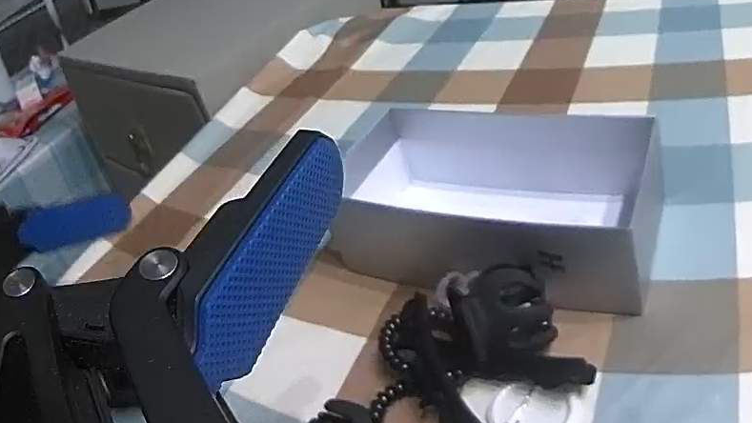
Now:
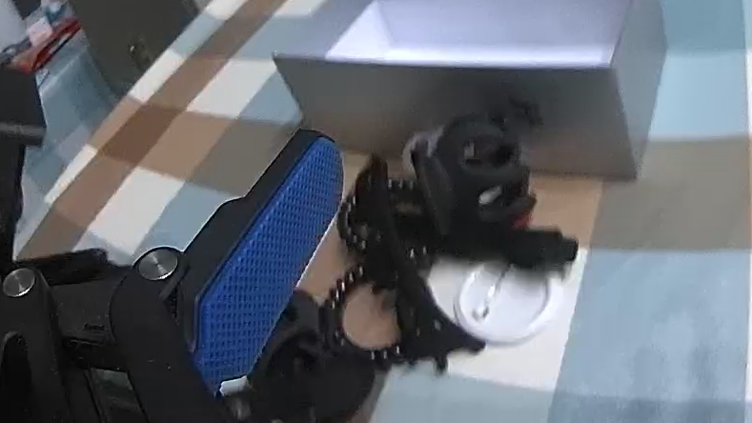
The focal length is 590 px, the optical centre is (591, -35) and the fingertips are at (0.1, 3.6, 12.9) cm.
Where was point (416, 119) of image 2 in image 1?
[445, 257]
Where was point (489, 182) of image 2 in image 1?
[520, 318]
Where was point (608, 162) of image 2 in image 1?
[618, 301]
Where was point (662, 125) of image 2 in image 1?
[662, 268]
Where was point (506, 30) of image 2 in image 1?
[522, 179]
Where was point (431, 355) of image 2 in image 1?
out of view
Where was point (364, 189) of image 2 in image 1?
[407, 321]
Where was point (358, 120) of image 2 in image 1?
[389, 252]
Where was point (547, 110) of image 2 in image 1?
[569, 260]
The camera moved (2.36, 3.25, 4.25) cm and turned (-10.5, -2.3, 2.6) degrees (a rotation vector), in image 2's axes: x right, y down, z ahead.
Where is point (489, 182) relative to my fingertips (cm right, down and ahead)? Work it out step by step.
In image 1: (520, 318)
Lens distortion: large, but it mostly cancels out here
Corrected for the turn = (520, 318) rotated by (10.5, 2.3, -2.6) degrees = (561, 185)
Shift in x = 561 - 489 = 72 px
Pixels from centre = 561 - 591 = -30 px
Depth = (focal length * move right - pixels from centre * move ahead) / shift = (590 * 2.36 - (-30) * 4.25) / 72 = (1392.4 - (-127.5)) / 72 = 1519.9 / 72 = 21.1 cm
Right of the camera ≈ -3.9 cm
Down from the camera ≈ 8.2 cm
Offset = (right, down, depth) - fingertips = (-3.9, 8.2, 21.1) - (0.1, 3.6, 12.9) = (-4.0, 4.6, 8.2) cm
Is that point where the fingertips would close? no
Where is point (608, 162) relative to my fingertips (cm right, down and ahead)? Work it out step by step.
In image 1: (618, 301)
Lens distortion: too large to triangulate
Depth ≈ 24.4 cm
Right of the camera ≈ 0.7 cm
Down from the camera ≈ 8.5 cm
Offset = (right, down, depth) - fingertips = (0.7, 8.5, 24.4) - (0.1, 3.6, 12.9) = (0.6, 4.9, 11.5) cm
Is that point where the fingertips would close? no
